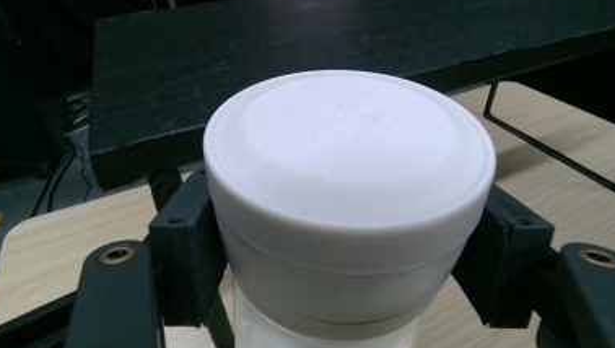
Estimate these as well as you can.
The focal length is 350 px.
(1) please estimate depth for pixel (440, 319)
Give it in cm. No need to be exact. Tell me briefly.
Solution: 28 centimeters or so.
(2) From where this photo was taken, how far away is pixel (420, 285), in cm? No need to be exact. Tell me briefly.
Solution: The camera is 7 centimeters from pixel (420, 285).
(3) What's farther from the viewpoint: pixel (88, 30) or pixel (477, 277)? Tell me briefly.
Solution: Pixel (88, 30), it's more distant.
